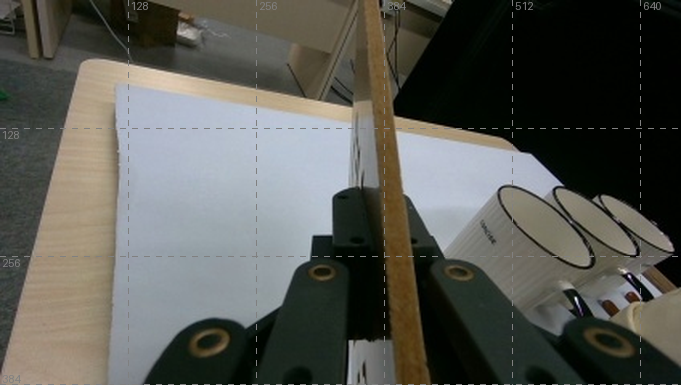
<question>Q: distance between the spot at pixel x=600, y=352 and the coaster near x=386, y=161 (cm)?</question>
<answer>4.8 cm.</answer>
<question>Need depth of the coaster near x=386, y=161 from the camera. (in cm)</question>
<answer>7.5 cm.</answer>
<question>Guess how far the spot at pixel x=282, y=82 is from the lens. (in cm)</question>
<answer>203.4 cm.</answer>
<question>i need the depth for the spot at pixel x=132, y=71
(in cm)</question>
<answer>40.7 cm.</answer>
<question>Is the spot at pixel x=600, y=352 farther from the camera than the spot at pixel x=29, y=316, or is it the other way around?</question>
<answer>The spot at pixel x=29, y=316.</answer>
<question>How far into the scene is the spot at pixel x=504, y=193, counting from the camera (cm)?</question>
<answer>30.4 cm.</answer>
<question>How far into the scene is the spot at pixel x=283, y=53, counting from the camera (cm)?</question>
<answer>236.9 cm.</answer>
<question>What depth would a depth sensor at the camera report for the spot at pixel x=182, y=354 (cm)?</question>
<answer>5.2 cm.</answer>
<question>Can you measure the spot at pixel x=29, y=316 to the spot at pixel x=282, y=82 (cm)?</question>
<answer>198.0 cm.</answer>
